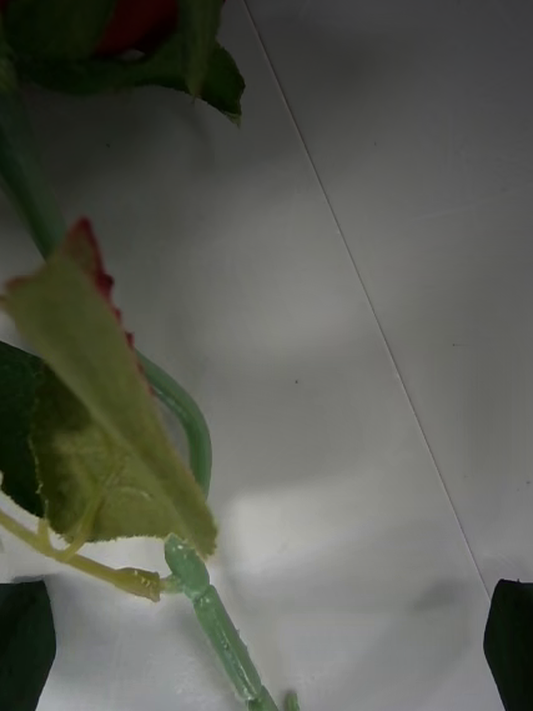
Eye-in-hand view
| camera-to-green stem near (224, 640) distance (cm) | 10.7 |
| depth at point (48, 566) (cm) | 10.0 |
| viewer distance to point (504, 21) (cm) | 8.6 |
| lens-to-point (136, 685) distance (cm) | 10.8 |
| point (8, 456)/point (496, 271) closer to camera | point (8, 456) |
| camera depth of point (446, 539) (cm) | 10.8 |
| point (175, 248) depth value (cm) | 8.9 |
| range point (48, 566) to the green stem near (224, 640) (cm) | 4.1 |
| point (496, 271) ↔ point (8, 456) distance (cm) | 9.1 |
